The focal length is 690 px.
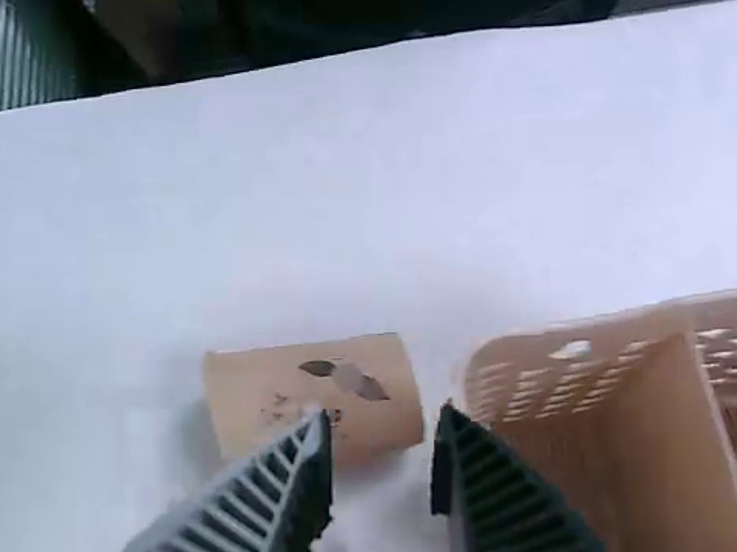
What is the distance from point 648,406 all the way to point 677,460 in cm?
2.6

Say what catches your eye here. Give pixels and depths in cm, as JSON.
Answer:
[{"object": "paper cup", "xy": [313, 394], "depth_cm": 28.7}, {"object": "basket", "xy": [619, 420], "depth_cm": 29.3}, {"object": "table", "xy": [496, 172], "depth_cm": 38.1}]

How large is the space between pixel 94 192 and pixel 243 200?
0.085 m

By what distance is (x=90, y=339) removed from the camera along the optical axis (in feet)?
1.198

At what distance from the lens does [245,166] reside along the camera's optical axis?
0.394m

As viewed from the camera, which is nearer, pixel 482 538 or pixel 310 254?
pixel 482 538

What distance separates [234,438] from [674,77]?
30.8 centimetres

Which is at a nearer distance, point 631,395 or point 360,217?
point 631,395

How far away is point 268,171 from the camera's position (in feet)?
1.287

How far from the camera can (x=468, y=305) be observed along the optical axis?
1.177 ft

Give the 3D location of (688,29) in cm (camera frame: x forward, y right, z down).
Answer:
(40.4, 18.2, -14.0)

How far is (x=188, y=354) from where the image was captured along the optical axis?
0.359 meters

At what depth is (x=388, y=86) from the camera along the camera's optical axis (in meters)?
0.405

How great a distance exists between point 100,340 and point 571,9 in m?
0.551

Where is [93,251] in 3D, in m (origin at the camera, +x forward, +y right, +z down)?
(0.382, -0.150, -0.013)

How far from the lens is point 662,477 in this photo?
256 millimetres

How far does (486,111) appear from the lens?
39.5 centimetres
